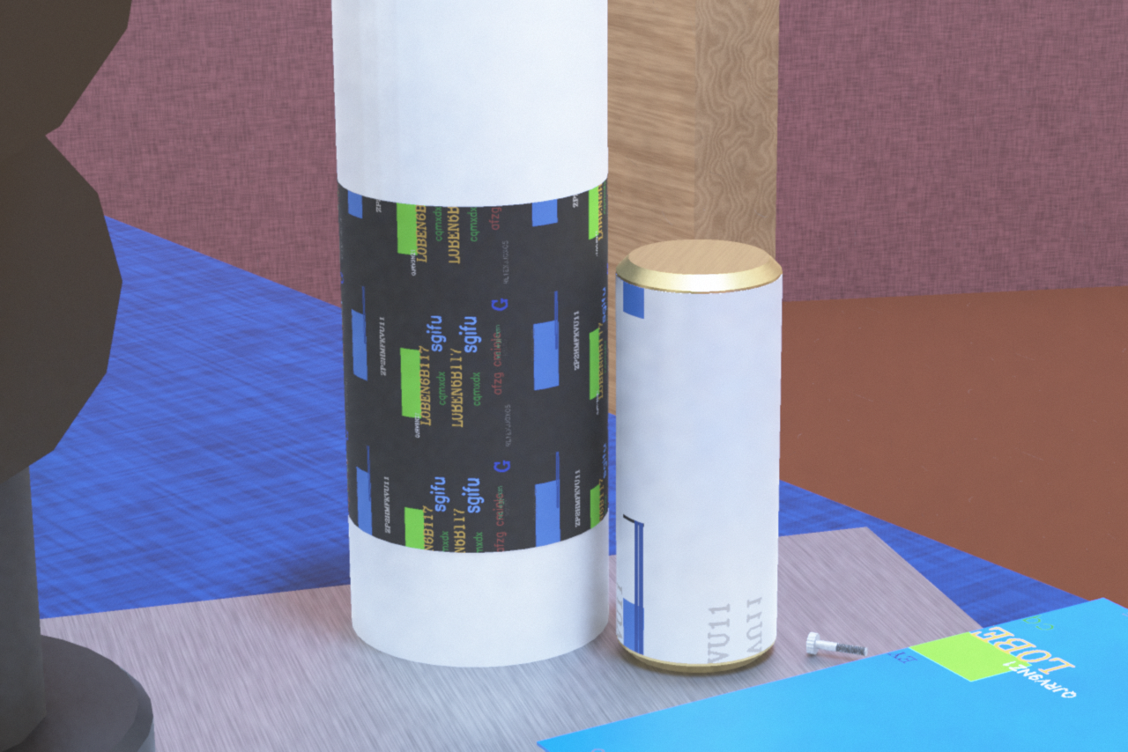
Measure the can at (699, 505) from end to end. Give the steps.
True size ≈ 14.0 cm
Edge pixels: (699, 239), (699, 672)
Size in the image = 672 - 239 = 433 px
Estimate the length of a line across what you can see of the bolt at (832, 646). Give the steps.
True size ≈ 2.0 cm
Edge pixels: (806, 642), (866, 652)
Size in the image = sqrt((866 - 806)^2 + (652 - 642)^2) = 61 px
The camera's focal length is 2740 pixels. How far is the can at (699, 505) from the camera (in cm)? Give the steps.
Distance = focal length * true size / size in the image = 2740 * 14.0 / 433 = 88.6 cm
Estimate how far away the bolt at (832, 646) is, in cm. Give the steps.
Distance = focal length * true size / size in the image = 2740 * 2.0 / 61 = 89.8 cm
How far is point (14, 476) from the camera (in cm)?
74.7
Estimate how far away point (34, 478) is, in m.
1.088
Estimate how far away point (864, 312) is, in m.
3.540
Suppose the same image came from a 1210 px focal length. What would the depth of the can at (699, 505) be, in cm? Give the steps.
Distance = focal length * true size / size in the image = 1210 * 14.0 / 433 = 39.1 cm
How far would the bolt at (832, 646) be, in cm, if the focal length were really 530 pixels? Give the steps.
Distance = focal length * true size / size in the image = 530 * 2.0 / 61 = 17.4 cm
